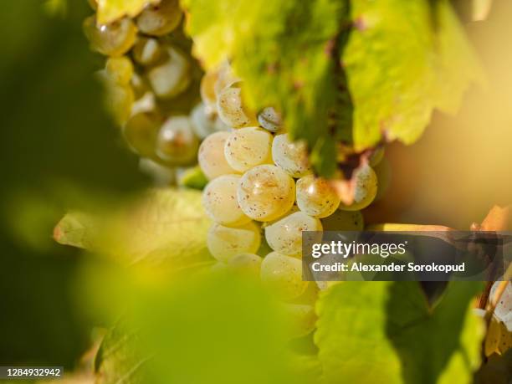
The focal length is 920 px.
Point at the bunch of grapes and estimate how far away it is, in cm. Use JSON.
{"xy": [268, 196], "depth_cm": 22.4}
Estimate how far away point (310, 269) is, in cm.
23.1
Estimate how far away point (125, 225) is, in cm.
26.1
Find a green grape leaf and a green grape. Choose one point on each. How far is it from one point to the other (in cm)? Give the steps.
Green grape leaf: pixel (142, 229), depth ≈ 25.7 cm
Green grape: pixel (266, 192), depth ≈ 22.4 cm
Offset across the image ≈ 3.6 cm
Depth offset = 25.7 - 22.4 = 3.3 cm
Total distance = sqrt(offset across the image^2 + depth offset^2) = sqrt(3.6^2 + 3.3^2) = 4.9 cm
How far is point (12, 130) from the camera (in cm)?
27.5
